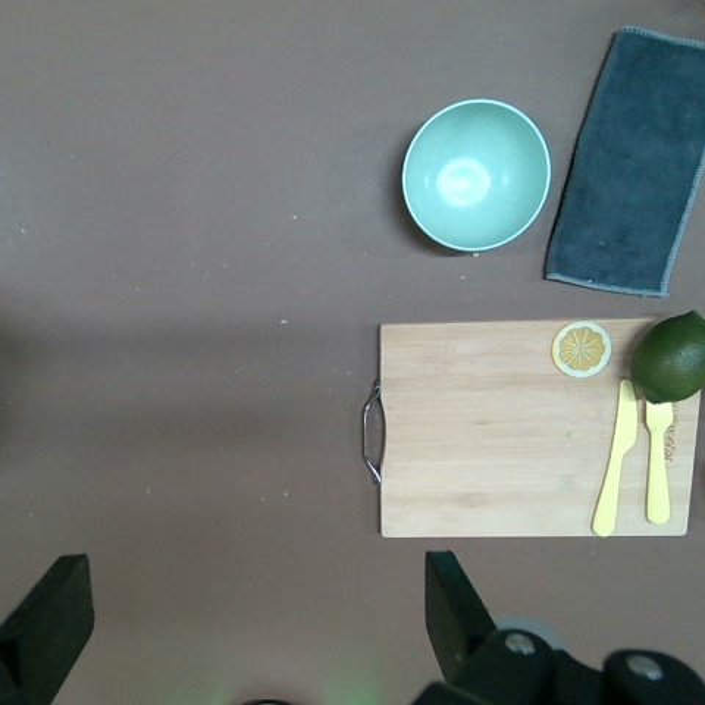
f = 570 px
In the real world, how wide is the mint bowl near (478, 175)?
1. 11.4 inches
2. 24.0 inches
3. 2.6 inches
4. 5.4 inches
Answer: 4
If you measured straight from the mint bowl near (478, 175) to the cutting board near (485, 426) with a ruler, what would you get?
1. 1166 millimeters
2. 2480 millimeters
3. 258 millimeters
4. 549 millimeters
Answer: 3
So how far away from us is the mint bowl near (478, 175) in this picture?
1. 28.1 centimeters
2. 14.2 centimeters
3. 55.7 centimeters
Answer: 3
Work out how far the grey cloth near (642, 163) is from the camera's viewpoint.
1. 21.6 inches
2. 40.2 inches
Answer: 1
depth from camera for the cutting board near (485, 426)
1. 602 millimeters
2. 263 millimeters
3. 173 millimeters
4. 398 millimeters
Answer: 1
